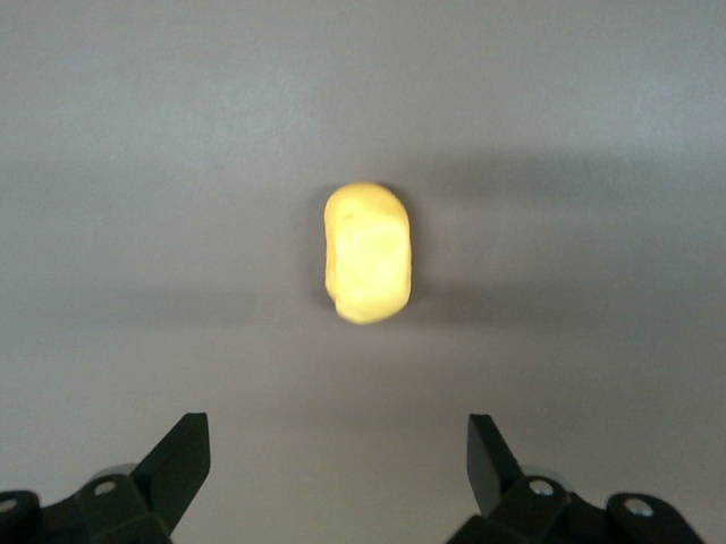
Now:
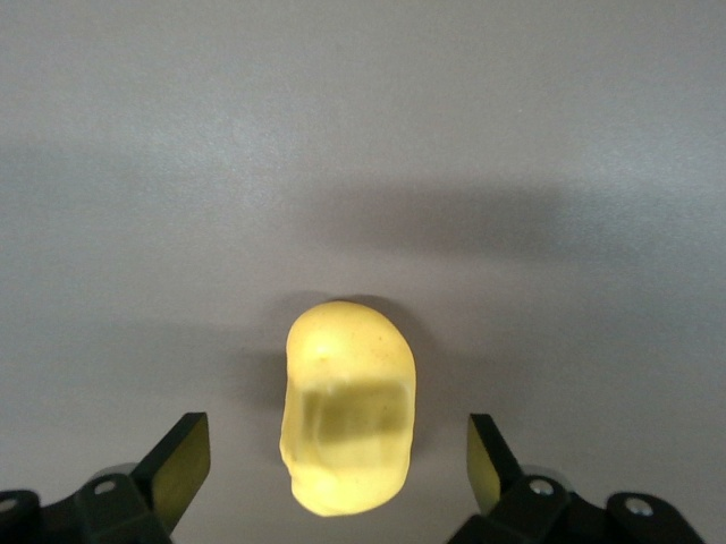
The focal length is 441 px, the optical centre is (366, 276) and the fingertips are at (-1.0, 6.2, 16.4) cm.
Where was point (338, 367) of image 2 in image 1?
[363, 221]
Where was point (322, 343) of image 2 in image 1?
[348, 205]
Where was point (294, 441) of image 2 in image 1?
[334, 270]
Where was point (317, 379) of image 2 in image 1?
[346, 228]
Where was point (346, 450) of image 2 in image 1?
[369, 274]
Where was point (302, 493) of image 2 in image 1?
[342, 305]
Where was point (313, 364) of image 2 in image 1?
[343, 219]
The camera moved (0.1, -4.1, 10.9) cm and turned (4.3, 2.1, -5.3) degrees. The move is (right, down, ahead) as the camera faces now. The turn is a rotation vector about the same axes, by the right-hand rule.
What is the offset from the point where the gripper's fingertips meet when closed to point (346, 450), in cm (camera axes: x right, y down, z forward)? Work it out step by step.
Same point in image 1: (369, 274)
Lens distortion: small
Corrected for the turn = (369, 274) rotated by (-4.3, -2.1, 5.3) degrees = (351, 307)
Shift in y = 307 − 450 = -143 px
Pixels from centre = 307 − 276 = 31 px
Depth = (focal length × move down − pixels from centre × move ahead) / shift = (441 × (-4.1) − 31 × 10.9) / (-143) = (-1808.1 − 337.9) / (-143) = -2146 / (-143) = 15.0 cm
Right of the camera = (x − centre x) × depth / focal length = (346 − 366) × 15.0 / 441 = -0.7 cm
Down from the camera = (y − centre y) × depth / focal length = (450 − 276) × 15.0 / 441 = 5.9 cm
From the fingertips = (right, down, depth) − fingertips = (-0.7, 5.9, 15.0) − (-1.0, 6.2, 16.4) = (0.3, -0.3, -1.4) cm
Is that point where the fingertips would close? yes
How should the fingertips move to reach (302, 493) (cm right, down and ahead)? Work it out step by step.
Same point in image 1: (342, 305)
Lens distortion: small
Corrected for the turn = (342, 305) rotated by (-4.3, -2.1, 5.3) degrees = (321, 335)
Shift in y = 335 − 493 = -158 px
Pixels from centre = 335 − 276 = 59 px
Depth = (focal length × move down − pixels from centre × move ahead) / shift = (441 × (-4.1) − 59 × 10.9) / (-158) = (-1808.1 − 643.1) / (-158) = -2451.2 / (-158) = 15.5 cm
Right of the camera = (x − centre x) × depth / focal length = (302 − 366) × 15.5 / 441 = -2.2 cm
Down from the camera = (y − centre y) × depth / focal length = (493 − 276) × 15.5 / 441 = 7.6 cm
From the fingertips = (right, down, depth) − fingertips = (-2.2, 7.6, 15.5) − (-1.0, 6.2, 16.4) = (-1.2, 1.4, -0.9) cm
Is that point where the fingertips would close? maybe
